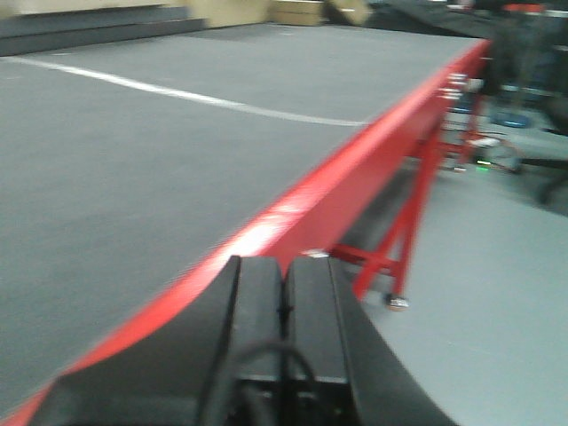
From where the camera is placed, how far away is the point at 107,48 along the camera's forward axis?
1.185 metres

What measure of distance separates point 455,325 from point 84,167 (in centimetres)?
152.7

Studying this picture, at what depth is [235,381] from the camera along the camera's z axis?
6.6 cm

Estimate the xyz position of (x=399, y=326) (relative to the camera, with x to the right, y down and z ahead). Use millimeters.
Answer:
(467, 490, 1614)

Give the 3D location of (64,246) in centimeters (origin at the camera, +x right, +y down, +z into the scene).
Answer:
(-16.5, 4.2, 34.9)

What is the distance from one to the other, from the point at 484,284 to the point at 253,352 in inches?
78.69

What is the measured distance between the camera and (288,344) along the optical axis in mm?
80

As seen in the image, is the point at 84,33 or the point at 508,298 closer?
the point at 84,33

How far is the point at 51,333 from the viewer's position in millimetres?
268

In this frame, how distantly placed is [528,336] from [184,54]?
1.515 m

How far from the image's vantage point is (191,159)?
1.698ft

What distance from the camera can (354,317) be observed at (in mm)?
95

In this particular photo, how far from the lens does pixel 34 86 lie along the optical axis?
80.0 centimetres

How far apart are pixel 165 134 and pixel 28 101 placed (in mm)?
286

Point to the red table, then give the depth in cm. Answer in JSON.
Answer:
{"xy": [355, 177], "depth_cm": 53.8}

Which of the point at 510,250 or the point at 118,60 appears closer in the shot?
the point at 118,60

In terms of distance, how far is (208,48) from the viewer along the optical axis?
48.84 inches

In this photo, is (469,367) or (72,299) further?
(469,367)
